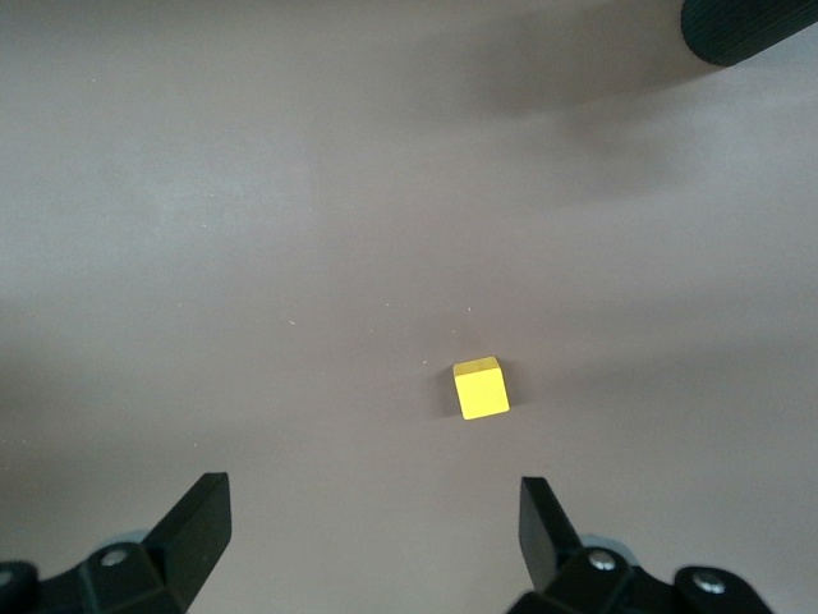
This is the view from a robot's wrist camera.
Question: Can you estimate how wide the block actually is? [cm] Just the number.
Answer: 5.2

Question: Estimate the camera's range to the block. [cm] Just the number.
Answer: 51.7

